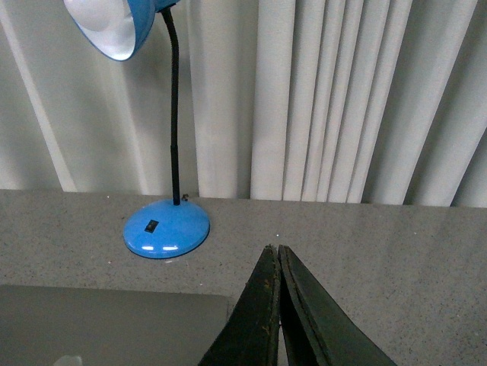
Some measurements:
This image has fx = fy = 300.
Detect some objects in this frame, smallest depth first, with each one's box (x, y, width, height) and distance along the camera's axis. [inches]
- white curtain: [0, 0, 487, 207], 18.5 in
- blue desk lamp: [64, 0, 145, 258], 18.6 in

